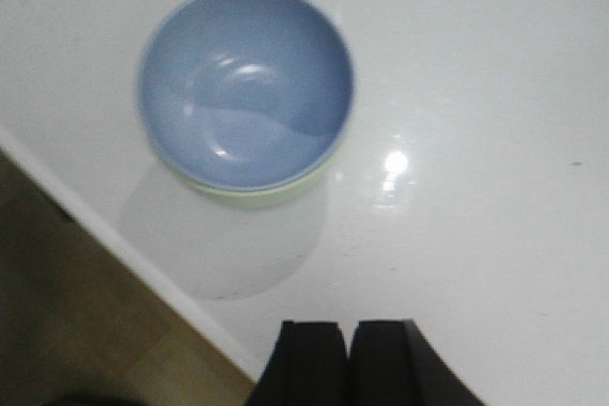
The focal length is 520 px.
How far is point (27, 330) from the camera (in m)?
1.051
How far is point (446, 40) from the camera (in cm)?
45.3
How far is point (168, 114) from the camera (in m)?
0.345
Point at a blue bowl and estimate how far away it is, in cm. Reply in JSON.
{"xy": [246, 83], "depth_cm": 38.0}
